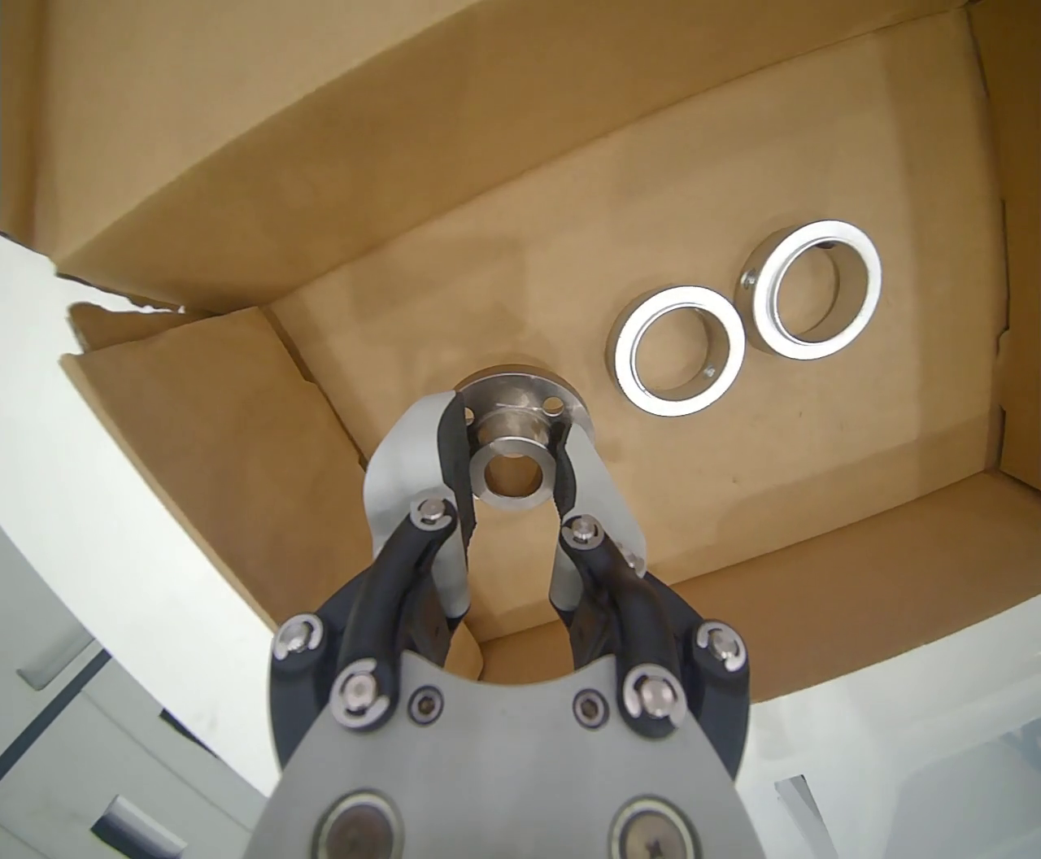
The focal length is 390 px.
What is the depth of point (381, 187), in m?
0.115
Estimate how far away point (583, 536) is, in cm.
8.8
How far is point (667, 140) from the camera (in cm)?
13.2
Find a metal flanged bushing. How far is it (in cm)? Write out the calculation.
Location: (855, 258)
Edges: (739, 310), (881, 273)
Apparent size = sqrt((881 - 739)^2 + (310 - 273)^2) = 147 px
True size ≈ 5.2 cm
Depth = focal length * true size / apparent size = 390 * 5.2 / 147 = 13.8 cm
